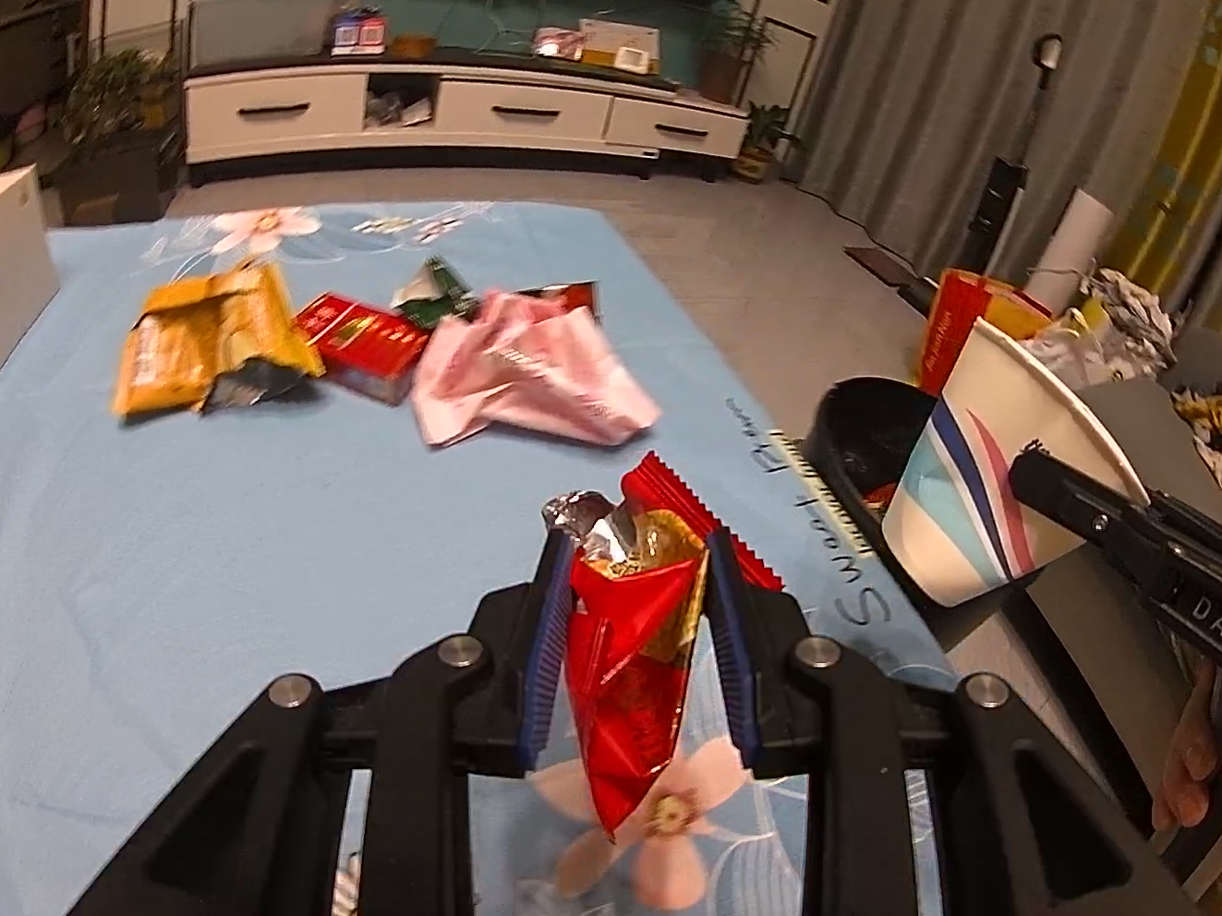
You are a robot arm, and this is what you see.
If a grayscale depth render shows close things white and distant things black, which would be blacker, the pink wrapper or the cup? Format: JSON
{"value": "the pink wrapper"}

Which side of the frame, right or left, holds the cup? Format: JSON
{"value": "right"}

A gripper sweeps horizontally across the image from the left edge to the right edge. Which does it pass first, the cup or the pink wrapper? Format: JSON
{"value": "the pink wrapper"}

Using screen coordinates where y increases downward, is the dy needed to move a cursor from the cup to the pink wrapper negative or positive? Format: JSON
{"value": "negative"}

If the rule is 'grab the pink wrapper unless it is farther from the camera than the cup', should the pink wrapper be grabbed? Format: JSON
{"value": "no"}

Of left or right, which half of the picture lacks the part of the light blue table cover seen at <209, 554>? Format: JSON
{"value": "right"}

